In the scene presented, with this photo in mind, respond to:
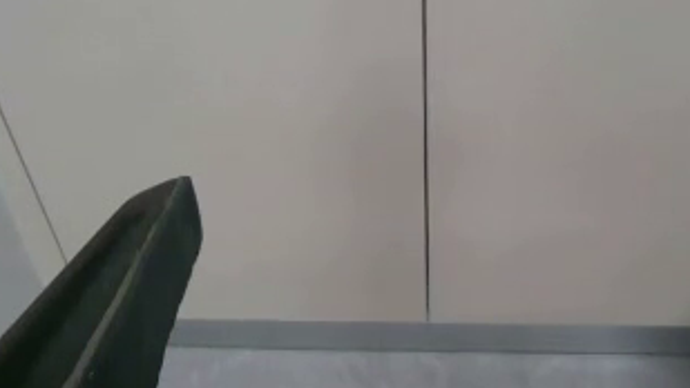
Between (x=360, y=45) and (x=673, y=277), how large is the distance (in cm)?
44.6

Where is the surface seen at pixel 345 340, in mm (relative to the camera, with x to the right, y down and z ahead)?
(2, 201, 996)

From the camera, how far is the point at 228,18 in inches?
25.89

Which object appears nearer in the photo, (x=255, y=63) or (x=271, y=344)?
(x=255, y=63)

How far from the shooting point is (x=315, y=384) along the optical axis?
3.155ft

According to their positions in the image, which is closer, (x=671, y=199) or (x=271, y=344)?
(x=671, y=199)

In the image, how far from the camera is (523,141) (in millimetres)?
705

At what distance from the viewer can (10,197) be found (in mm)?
803

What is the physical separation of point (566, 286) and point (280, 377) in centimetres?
40.1

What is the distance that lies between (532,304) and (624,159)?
225 mm

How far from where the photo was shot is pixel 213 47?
0.676 meters

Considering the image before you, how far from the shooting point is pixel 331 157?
0.740m

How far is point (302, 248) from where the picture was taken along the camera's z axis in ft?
2.698

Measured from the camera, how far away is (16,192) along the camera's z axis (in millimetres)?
798

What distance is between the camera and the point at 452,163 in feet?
2.401

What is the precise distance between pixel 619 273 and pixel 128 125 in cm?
54.8

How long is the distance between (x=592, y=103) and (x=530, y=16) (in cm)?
10.9

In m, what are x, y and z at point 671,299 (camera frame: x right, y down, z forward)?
(0.385, 0.125, 0.817)

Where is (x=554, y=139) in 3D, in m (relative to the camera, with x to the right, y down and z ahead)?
(0.207, -0.053, 0.699)

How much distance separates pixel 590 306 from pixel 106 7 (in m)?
0.605
